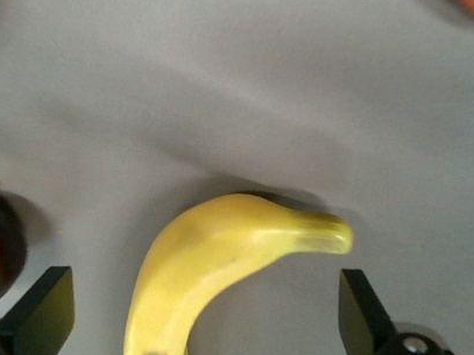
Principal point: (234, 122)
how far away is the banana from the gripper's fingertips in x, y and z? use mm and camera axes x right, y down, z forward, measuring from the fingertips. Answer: [8, -12, 34]
